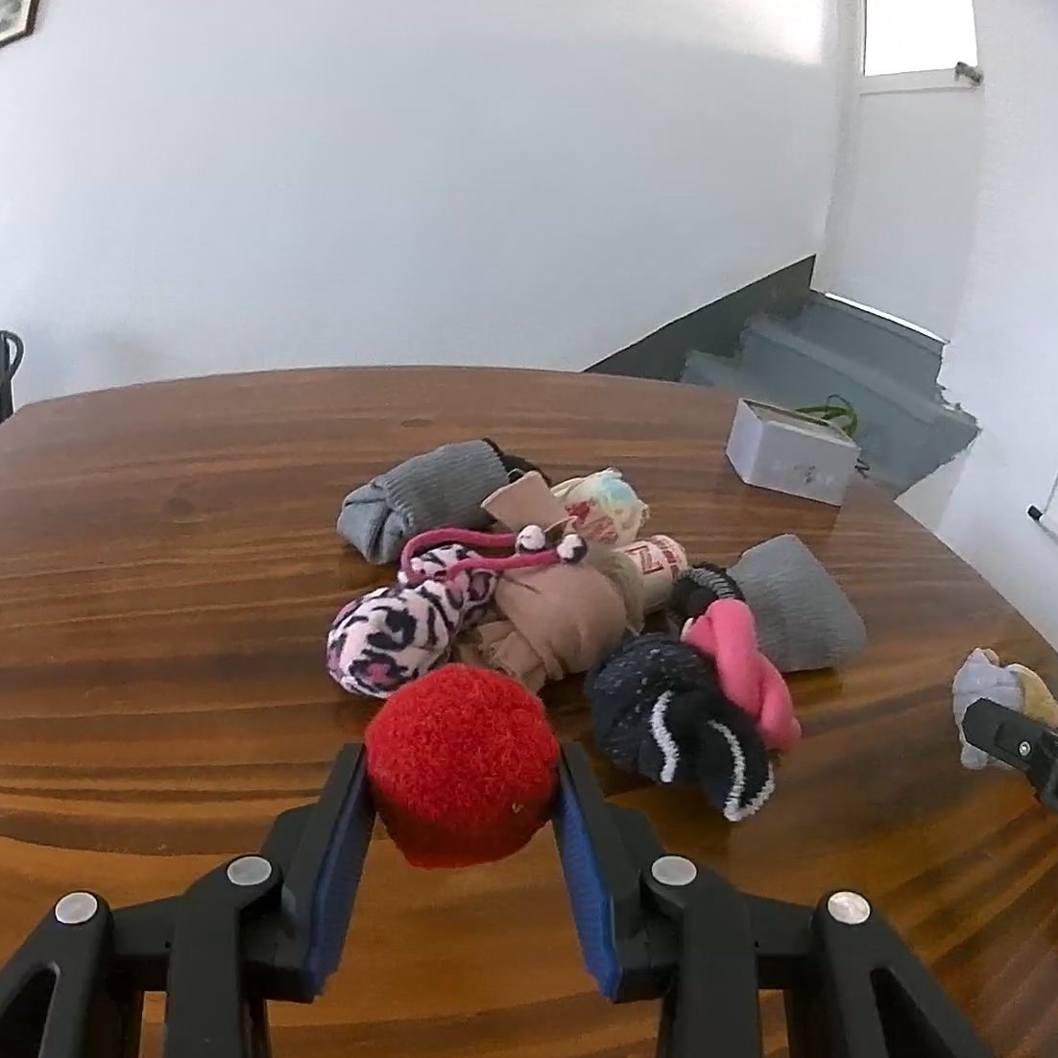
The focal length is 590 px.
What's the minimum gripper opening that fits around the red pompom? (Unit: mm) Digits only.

35

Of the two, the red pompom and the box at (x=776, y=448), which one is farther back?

box

